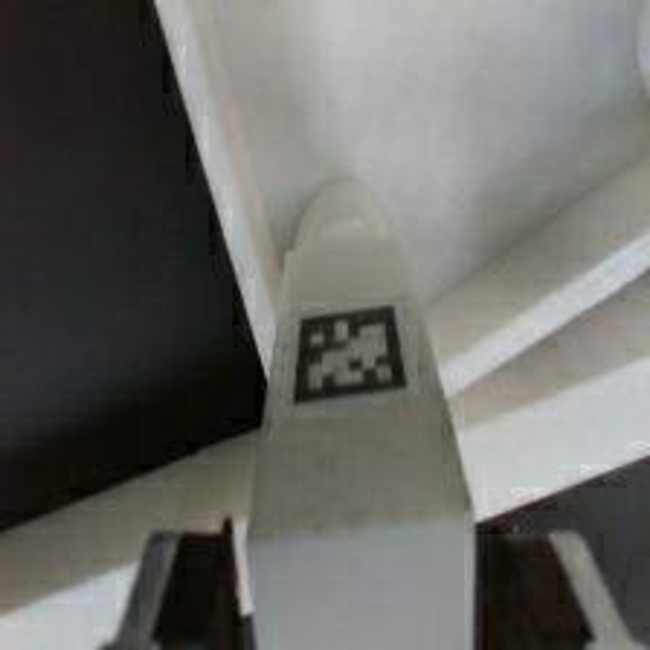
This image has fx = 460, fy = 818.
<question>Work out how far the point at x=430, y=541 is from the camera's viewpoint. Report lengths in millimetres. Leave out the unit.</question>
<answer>61</answer>
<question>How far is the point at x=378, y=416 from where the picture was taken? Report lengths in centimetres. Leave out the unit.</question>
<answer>7.4</answer>
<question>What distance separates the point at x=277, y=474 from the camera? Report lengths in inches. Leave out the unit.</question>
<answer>2.6</answer>
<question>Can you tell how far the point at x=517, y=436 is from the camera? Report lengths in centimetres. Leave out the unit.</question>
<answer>14.0</answer>
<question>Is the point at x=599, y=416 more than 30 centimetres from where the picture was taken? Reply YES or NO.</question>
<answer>NO.</answer>
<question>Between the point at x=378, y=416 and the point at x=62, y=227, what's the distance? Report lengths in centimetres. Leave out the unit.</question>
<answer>12.2</answer>
